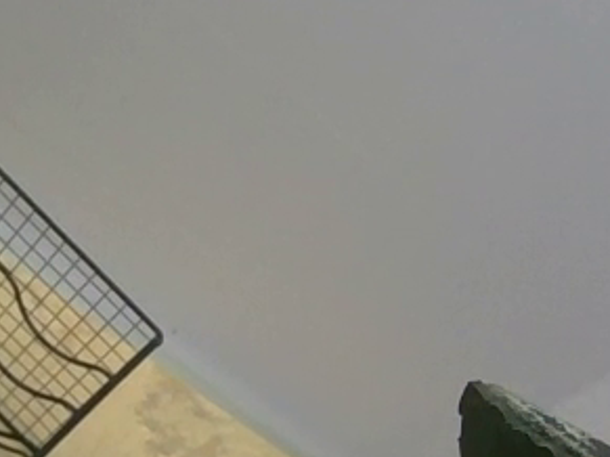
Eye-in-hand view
How far away does the spot at pixel (267, 15) sit from the point where this was shot, in mm? A rough figure will do.
Answer:
~623 mm.
Say how far the spot at pixel (26, 332) is from the spot at pixel (267, 15). Measure in mm. A rough figure will do.
Answer:
~286 mm.
How much farther off is the spot at pixel (380, 332) than the spot at pixel (602, 1), in mm? A rough figure will do.
Answer:
~139 mm.
Measure the spot at pixel (598, 434) to the spot at pixel (604, 382), straight line. Measure in mm. A rough figure will do.
Answer:
~50 mm.
Distance of the spot at pixel (598, 434) from the lens, in mm? A rough figure will do.
Answer:
~719 mm.
Estimate depth: the spot at pixel (604, 382). Measure in mm. A rough figure will do.
Answer:
~752 mm.
